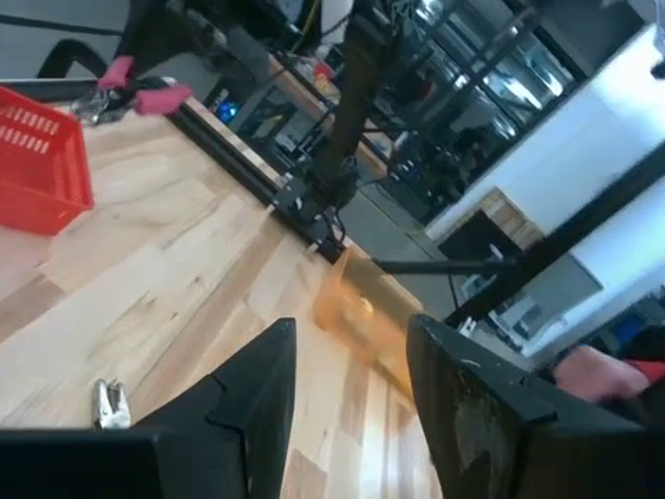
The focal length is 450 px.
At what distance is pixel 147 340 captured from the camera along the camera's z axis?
1.405 feet

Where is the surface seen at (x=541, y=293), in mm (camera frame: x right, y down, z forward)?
(1323, 278, 2890)

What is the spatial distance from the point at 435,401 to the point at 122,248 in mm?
480

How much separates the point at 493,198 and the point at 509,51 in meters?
1.363

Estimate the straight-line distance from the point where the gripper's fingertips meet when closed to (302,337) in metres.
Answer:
0.525

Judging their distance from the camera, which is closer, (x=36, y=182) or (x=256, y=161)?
(x=36, y=182)

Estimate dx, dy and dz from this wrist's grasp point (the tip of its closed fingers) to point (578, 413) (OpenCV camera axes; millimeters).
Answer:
(28, 2, -48)

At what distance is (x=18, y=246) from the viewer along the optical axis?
397 millimetres

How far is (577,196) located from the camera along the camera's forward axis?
171.69 inches

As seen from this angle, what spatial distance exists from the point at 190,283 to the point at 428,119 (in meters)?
4.261

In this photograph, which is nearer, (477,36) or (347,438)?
(347,438)

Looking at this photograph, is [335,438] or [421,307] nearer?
[335,438]

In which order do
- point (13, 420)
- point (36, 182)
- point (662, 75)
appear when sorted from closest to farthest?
point (13, 420) < point (36, 182) < point (662, 75)

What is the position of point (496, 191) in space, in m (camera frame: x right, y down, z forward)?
(1.633, -0.574, 4.535)

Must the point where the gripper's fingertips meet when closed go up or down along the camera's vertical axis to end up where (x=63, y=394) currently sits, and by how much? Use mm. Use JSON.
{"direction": "down", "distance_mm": 91}

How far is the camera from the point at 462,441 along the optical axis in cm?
7.7

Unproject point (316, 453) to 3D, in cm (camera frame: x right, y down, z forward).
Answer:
(-1.8, 22.3, 48.5)

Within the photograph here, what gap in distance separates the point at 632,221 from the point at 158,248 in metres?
3.892

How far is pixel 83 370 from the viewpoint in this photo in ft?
1.179

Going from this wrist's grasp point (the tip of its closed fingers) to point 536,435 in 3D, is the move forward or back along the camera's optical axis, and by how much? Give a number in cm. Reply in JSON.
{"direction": "back", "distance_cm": 5.3}

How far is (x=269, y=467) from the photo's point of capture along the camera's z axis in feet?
0.232

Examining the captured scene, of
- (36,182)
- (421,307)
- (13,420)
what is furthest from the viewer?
(421,307)

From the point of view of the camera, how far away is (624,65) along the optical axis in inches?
157.42

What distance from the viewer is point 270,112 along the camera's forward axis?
104.61 inches

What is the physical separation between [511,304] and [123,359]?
290.8 centimetres

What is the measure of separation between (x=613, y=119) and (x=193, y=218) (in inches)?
179.41

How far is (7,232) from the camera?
39.8cm
